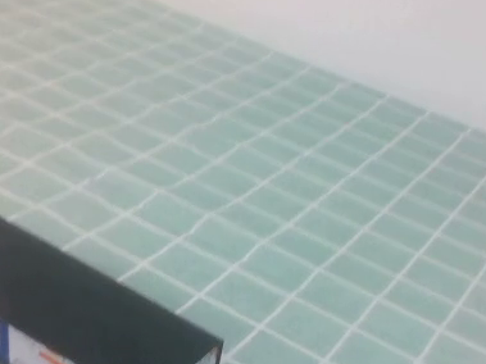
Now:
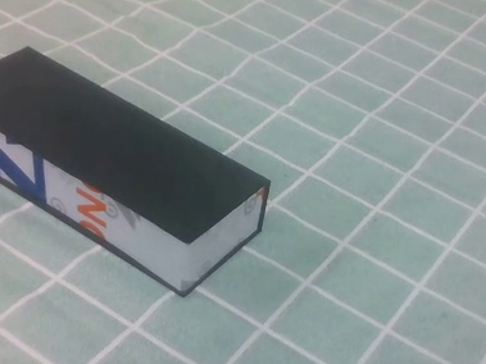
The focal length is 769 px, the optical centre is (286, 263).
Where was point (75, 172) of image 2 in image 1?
[38, 337]
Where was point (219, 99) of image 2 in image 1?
[177, 256]
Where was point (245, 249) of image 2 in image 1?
out of view
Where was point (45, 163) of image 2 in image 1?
[10, 327]
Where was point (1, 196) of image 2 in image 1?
out of view
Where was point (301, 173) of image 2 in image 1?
[254, 327]
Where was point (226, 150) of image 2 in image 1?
[182, 306]
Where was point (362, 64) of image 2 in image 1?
[312, 220]
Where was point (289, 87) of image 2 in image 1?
[243, 244]
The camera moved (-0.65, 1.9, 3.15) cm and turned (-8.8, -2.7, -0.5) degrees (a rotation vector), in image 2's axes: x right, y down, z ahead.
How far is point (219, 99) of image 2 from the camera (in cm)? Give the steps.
Same point in image 1: (177, 256)
Lens distortion: small
Without the rotation = (177, 256) rotated by (8.8, 2.7, 0.5) degrees = (213, 136)
Shift in y = 136 − 99 = 37 px
Pixels from centre = 136 − 263 = -127 px
Depth = (focal length × move down − pixels from centre × move ahead) / shift = (769 × 1.9 − (-127) × 3.15) / 37 = (1461.1 − (-400.05)) / 37 = 1861.15 / 37 = 50.3 cm
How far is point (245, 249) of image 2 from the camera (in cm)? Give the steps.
Same point in image 1: out of view, so can't triangulate
Depth ≈ 40.8 cm
